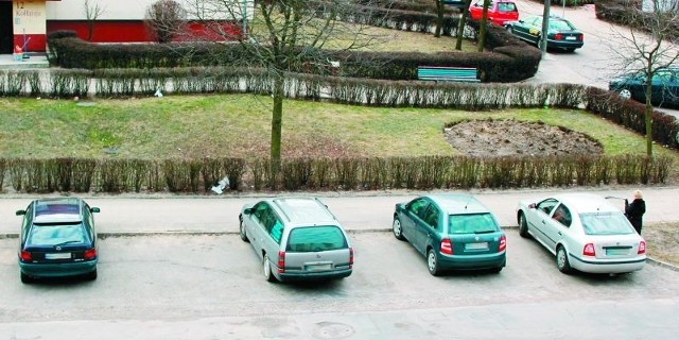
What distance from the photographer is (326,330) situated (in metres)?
15.2

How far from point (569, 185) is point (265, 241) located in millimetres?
10044

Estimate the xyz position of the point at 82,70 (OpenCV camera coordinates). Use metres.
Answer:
(-7.92, -3.06, 29.02)

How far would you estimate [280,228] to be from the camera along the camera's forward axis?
659 inches

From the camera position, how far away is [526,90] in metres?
31.5

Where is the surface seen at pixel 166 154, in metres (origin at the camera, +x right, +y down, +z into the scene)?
(-4.59, -0.41, 24.91)

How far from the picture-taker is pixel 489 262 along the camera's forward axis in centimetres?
1770

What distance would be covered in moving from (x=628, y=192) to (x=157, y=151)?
12.3m

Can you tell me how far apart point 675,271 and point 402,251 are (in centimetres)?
549

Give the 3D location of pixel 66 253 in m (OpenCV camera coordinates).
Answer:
(-4.65, 1.42, 16.05)

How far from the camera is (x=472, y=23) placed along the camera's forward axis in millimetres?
42594

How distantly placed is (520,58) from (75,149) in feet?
57.2

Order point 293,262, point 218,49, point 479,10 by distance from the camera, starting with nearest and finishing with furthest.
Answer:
point 293,262 → point 218,49 → point 479,10

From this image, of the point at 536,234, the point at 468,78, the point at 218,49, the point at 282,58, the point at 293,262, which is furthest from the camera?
the point at 468,78

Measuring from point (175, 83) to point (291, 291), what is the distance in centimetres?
1392

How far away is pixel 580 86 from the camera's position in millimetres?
31750

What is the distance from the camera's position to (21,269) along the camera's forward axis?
1608 cm

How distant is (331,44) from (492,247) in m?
18.8

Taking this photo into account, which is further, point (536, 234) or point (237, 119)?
point (237, 119)

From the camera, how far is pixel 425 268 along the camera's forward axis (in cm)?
1838

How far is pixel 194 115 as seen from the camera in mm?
27328

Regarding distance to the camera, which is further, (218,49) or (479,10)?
(479,10)

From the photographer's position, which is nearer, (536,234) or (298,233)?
(298,233)
